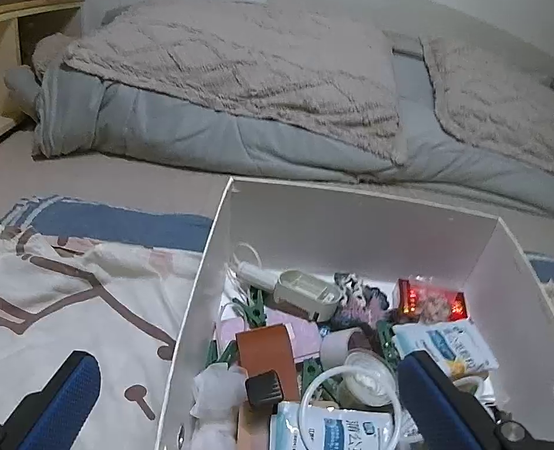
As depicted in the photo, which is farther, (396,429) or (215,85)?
(215,85)

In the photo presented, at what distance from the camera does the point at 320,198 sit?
35.6cm

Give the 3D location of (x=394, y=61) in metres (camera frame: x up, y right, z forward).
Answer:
(0.440, 0.321, 0.866)

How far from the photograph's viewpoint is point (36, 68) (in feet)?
1.961

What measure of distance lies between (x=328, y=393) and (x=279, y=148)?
47.6 cm

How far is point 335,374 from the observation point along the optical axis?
9.79 inches

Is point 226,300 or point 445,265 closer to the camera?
point 226,300

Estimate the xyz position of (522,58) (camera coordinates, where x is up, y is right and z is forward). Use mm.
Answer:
(574, 835, 915)

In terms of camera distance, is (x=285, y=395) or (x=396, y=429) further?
(x=285, y=395)

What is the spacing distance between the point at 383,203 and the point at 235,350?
0.666 ft

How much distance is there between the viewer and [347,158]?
25.94 inches

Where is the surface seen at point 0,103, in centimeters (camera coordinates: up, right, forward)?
(32.4, -67.7, 67.1)

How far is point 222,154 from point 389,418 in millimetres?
512

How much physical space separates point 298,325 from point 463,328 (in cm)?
16.8

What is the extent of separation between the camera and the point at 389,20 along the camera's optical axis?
0.899 meters

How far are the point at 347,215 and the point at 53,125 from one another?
0.541m

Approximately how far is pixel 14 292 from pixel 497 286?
1.729 feet

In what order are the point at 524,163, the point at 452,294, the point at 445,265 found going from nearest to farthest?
the point at 452,294 → the point at 445,265 → the point at 524,163

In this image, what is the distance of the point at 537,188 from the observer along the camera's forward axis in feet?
2.257

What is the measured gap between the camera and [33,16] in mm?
806

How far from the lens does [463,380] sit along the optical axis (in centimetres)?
26.9

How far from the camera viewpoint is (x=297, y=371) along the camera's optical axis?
0.961 ft

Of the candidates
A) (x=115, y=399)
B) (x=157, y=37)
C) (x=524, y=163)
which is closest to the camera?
(x=115, y=399)
